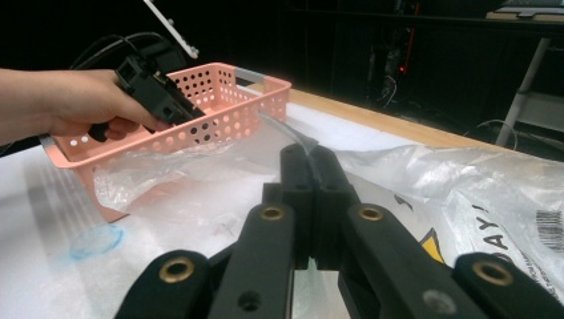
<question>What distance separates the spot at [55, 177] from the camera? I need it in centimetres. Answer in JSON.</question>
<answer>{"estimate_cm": 39.0}</answer>
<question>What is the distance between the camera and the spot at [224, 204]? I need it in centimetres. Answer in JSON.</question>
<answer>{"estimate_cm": 32.8}</answer>
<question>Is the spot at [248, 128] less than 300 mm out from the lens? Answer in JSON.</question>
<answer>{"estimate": false}</answer>
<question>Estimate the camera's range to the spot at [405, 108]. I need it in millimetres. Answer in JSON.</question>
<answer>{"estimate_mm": 1927}</answer>
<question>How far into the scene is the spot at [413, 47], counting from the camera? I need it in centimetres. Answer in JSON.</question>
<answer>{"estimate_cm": 182.0}</answer>
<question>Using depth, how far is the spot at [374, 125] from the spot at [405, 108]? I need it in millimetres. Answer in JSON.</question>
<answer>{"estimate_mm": 1604}</answer>
